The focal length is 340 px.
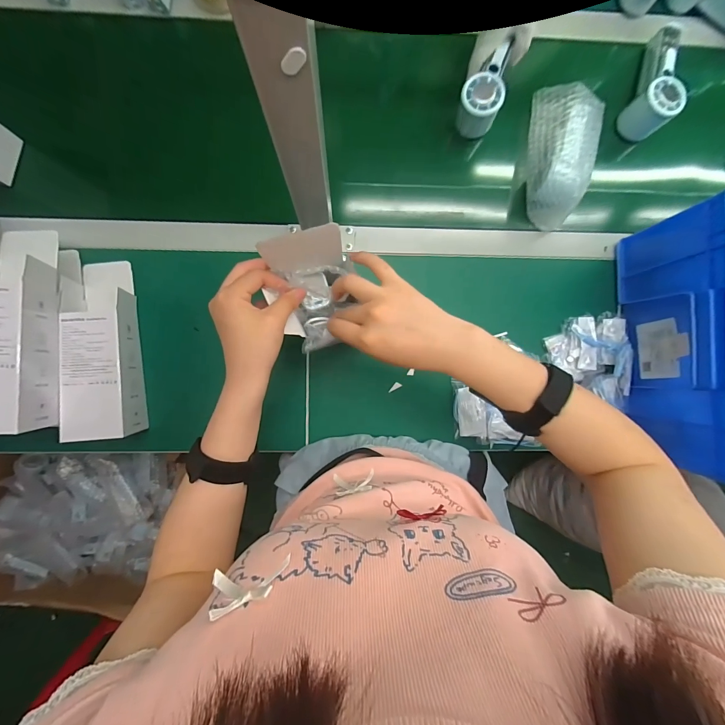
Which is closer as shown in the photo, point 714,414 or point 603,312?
point 714,414

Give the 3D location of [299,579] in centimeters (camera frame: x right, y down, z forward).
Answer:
(-3.5, 12.1, 18.7)

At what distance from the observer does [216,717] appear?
0.11m

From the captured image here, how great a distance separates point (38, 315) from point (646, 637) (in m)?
0.57

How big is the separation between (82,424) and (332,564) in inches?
15.89

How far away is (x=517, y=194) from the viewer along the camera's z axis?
543 millimetres

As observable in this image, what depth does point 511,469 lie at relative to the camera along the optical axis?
125.9 cm

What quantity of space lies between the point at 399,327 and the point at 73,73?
1.12m

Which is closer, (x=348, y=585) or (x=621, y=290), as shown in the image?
(x=348, y=585)

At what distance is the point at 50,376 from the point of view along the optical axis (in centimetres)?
40.3

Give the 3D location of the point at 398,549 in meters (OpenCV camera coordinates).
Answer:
(0.022, 0.114, 0.205)

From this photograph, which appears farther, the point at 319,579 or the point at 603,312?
the point at 603,312

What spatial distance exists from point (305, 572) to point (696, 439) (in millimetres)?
504

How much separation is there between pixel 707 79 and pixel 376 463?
36.43 inches

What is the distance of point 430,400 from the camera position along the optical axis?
1.672ft

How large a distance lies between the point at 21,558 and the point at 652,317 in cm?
156.6

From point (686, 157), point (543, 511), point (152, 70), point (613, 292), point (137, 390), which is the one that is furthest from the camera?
point (543, 511)

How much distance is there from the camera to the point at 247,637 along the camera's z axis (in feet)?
0.53

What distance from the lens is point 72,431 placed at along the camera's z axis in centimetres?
41.9

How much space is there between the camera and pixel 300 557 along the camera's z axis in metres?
0.20

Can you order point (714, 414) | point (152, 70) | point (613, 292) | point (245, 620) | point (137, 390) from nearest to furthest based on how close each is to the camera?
point (245, 620) → point (714, 414) → point (137, 390) → point (613, 292) → point (152, 70)

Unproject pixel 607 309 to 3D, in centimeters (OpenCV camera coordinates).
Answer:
(37.9, -8.2, 51.9)

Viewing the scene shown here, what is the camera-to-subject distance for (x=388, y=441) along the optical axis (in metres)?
0.44
